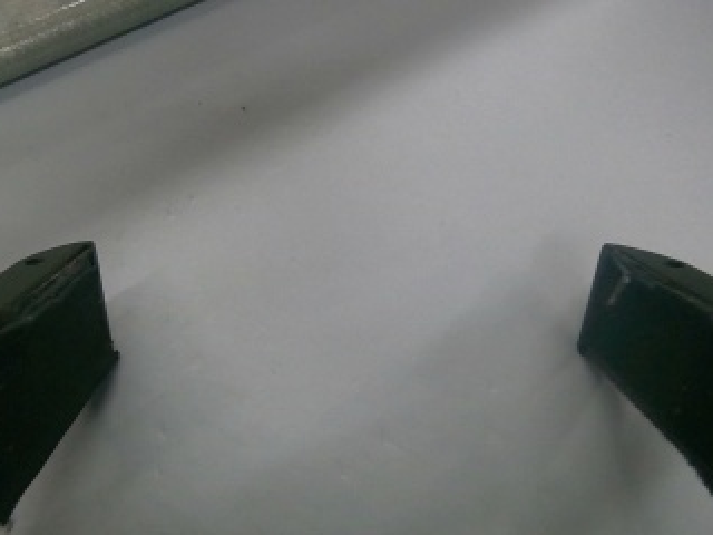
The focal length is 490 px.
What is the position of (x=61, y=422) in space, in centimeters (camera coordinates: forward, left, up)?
(6.9, 4.4, -2.3)

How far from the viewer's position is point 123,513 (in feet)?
0.266

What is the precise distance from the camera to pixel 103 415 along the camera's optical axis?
0.284 feet

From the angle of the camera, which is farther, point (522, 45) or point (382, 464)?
point (522, 45)

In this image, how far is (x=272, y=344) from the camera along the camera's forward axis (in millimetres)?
95

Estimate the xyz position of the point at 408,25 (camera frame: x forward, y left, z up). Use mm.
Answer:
(132, -14, 65)

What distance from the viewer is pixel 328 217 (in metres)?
0.107

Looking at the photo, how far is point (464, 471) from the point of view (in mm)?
91

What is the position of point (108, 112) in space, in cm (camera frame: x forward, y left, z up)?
(11.2, 6.0, 3.7)

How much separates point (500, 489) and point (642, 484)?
2.7 cm

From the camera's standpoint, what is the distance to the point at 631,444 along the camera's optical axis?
0.317ft

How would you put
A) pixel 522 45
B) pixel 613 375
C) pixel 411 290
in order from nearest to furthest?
pixel 613 375, pixel 411 290, pixel 522 45

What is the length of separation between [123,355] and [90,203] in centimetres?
3.6

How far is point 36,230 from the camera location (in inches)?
3.88

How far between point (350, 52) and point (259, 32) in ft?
0.082

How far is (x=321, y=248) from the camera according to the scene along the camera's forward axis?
10.4 centimetres

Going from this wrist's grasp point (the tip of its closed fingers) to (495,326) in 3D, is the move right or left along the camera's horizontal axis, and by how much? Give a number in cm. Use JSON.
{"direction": "right", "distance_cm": 2.8}

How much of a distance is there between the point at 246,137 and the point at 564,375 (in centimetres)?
8.7

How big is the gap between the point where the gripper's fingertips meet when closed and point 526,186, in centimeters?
4.5

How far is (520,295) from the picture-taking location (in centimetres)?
10.6

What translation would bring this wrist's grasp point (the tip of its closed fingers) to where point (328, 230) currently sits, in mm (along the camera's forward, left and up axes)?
(-6, 6, 10)

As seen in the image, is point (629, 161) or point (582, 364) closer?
point (582, 364)

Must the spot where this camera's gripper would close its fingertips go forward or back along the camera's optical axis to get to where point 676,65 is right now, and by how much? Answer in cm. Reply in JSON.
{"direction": "forward", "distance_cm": 2.4}

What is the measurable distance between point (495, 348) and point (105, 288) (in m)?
0.081

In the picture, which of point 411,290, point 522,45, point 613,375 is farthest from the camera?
point 522,45

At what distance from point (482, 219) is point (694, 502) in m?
0.066
